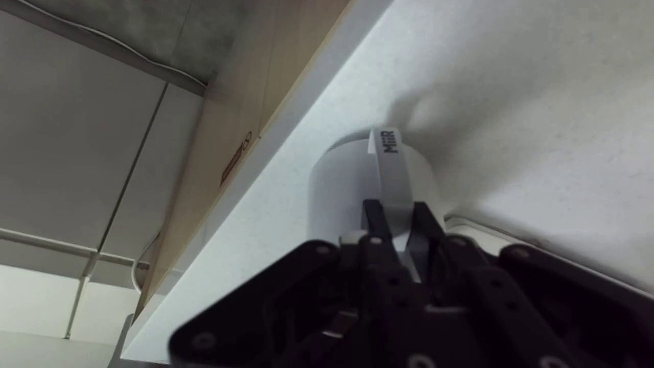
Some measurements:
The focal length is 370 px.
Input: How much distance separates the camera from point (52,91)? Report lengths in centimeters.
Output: I'd estimate 91.9 centimeters.
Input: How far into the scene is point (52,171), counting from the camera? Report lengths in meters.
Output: Approximately 0.817 meters.
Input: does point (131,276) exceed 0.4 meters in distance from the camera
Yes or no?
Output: yes
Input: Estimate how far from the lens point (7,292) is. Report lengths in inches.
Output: It's about 30.5 inches away.
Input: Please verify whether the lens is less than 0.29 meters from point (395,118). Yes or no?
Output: yes
